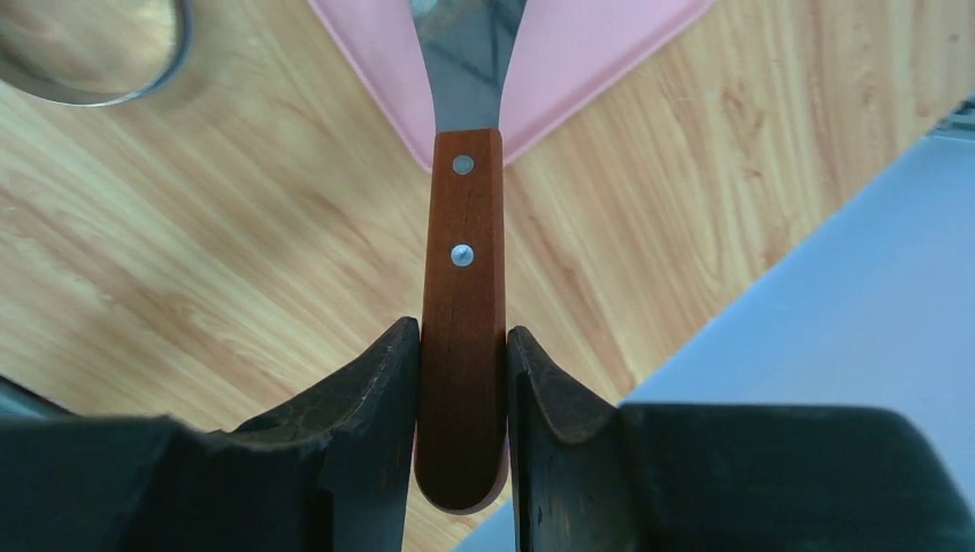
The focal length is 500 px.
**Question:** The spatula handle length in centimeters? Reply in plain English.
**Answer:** About 11.0 centimetres, I think.

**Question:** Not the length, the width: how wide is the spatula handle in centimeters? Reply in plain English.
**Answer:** It measures about 2.3 centimetres.

